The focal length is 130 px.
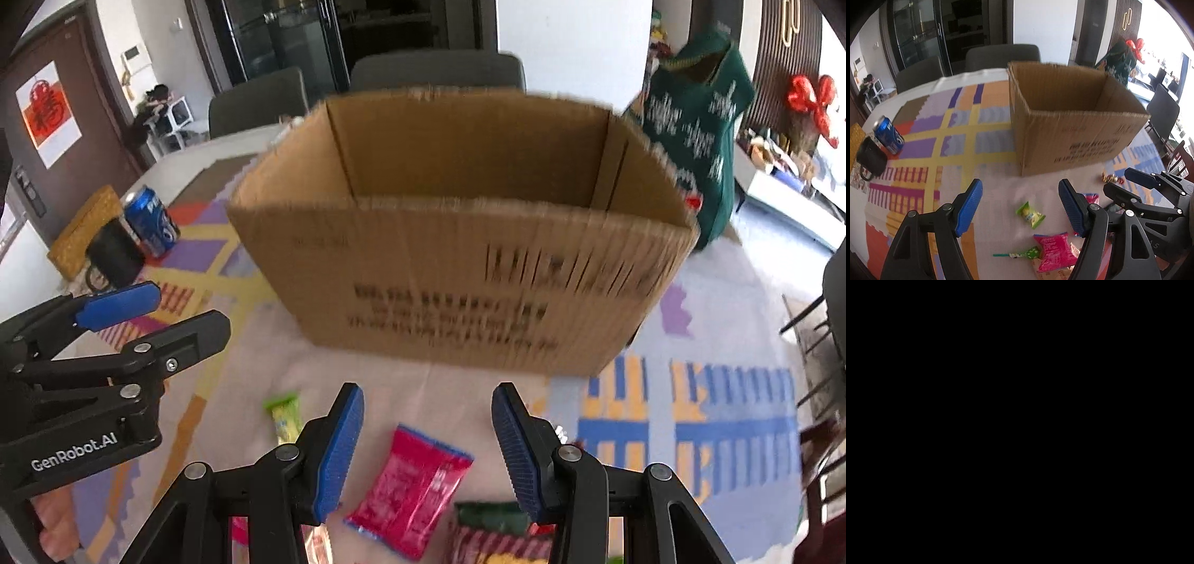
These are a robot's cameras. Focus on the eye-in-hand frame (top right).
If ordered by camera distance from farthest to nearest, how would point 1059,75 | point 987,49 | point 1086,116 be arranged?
point 987,49, point 1059,75, point 1086,116

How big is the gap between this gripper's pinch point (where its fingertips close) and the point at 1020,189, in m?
0.10

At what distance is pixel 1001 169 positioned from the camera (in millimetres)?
247

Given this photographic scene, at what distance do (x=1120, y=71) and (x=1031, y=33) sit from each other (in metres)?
1.07

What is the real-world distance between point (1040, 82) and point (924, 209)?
341 mm

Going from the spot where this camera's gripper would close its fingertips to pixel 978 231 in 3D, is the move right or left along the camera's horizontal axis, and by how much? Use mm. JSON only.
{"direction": "left", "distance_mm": 69}

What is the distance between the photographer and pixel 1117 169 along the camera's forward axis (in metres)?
0.25

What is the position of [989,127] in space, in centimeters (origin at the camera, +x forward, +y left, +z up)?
(31.1, 7.4, 4.7)

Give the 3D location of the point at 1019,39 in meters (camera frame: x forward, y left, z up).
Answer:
(0.942, 0.006, 1.011)

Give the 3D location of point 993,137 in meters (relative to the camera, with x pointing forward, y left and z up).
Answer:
(0.291, 0.060, 0.019)

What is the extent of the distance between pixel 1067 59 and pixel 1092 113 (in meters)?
1.44

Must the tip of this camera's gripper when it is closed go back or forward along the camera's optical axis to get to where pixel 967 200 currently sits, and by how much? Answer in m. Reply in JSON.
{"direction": "back", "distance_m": 0.047}

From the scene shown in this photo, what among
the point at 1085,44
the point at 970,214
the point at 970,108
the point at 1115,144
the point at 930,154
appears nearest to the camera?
the point at 970,214

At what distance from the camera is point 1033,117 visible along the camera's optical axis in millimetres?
119

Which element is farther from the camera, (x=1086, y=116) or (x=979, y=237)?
(x=979, y=237)

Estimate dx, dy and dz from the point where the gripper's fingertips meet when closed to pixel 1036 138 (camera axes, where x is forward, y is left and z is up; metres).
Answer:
(0.013, -0.018, 0.044)

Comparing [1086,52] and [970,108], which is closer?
[970,108]

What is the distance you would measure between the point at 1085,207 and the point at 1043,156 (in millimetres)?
111

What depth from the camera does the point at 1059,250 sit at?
0.13 meters

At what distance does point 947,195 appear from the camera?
0.21 m

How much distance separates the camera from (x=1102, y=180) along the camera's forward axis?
0.741ft

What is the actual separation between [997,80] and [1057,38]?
1.06m

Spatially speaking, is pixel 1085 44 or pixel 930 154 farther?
pixel 1085 44

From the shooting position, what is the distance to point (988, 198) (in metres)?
0.21

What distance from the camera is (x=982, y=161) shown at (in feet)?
0.84

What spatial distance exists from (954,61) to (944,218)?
142.46 inches

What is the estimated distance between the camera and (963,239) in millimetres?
166
